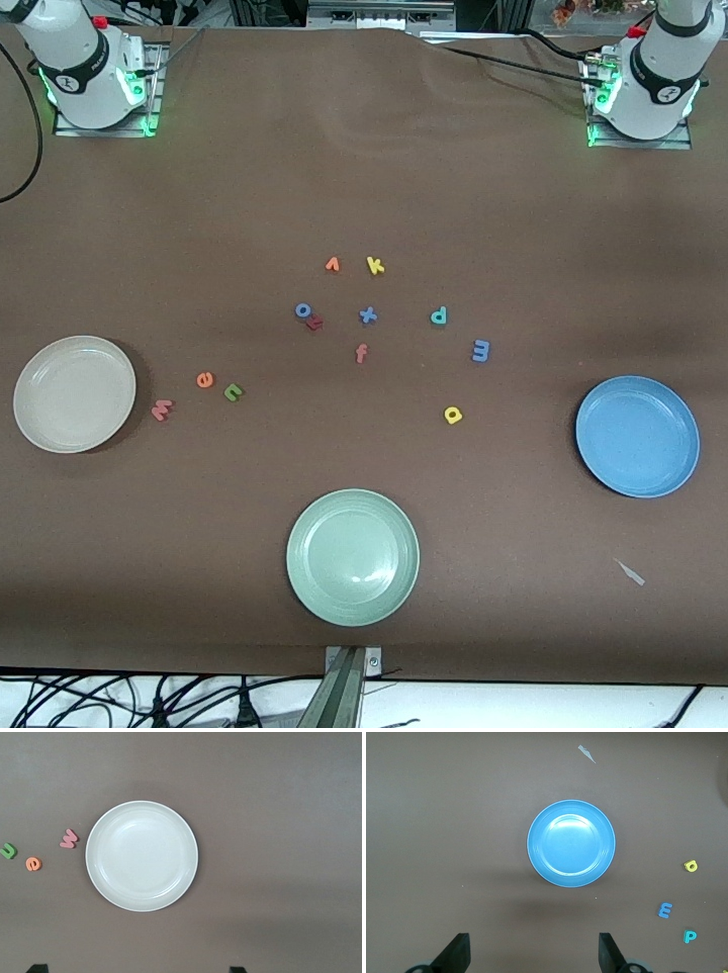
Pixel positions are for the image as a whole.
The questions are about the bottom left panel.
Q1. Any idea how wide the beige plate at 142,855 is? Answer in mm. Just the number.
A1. 204

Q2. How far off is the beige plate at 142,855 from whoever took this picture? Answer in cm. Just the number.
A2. 56.0

